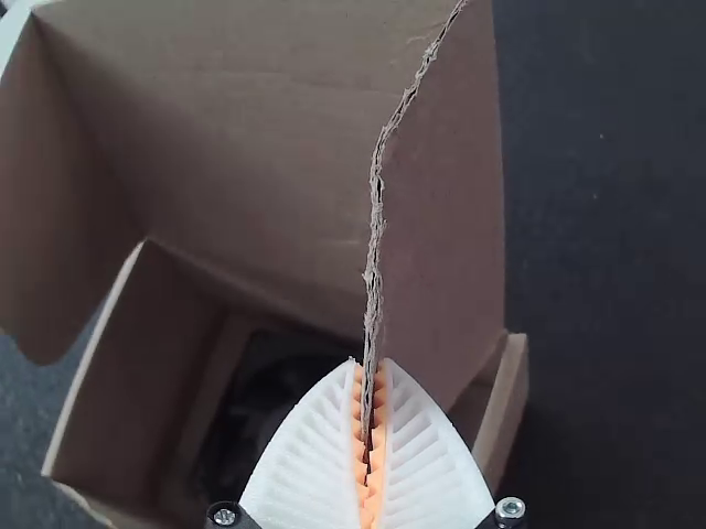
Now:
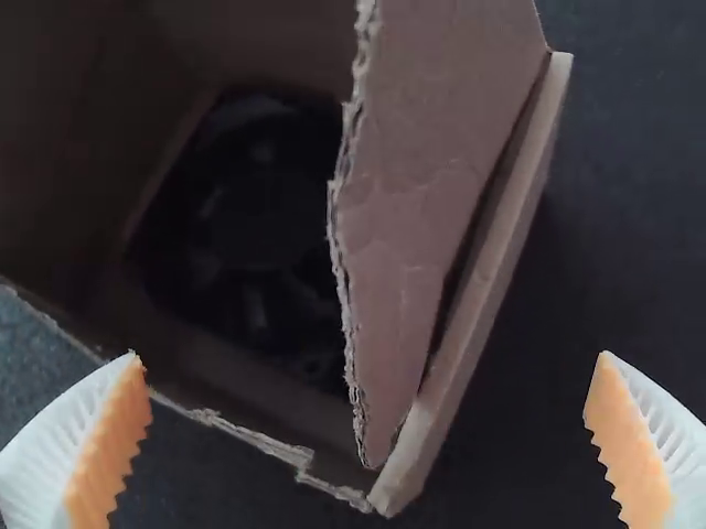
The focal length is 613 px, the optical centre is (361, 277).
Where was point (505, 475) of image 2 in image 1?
out of view
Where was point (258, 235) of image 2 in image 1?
hidden
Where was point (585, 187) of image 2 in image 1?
[565, 394]
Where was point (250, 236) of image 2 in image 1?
hidden
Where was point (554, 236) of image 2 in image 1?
[538, 440]
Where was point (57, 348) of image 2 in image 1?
out of view
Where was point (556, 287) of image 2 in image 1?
[539, 481]
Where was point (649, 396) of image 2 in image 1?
out of view
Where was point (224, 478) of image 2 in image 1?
out of view
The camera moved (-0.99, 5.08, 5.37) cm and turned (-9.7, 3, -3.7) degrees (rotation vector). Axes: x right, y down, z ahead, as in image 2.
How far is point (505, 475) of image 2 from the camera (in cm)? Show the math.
Match in image 1: out of view, so can't triangulate
Depth ≈ 20.3 cm
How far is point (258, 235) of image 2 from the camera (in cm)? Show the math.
Match in image 1: hidden, so can't triangulate
Depth ≈ 24.3 cm
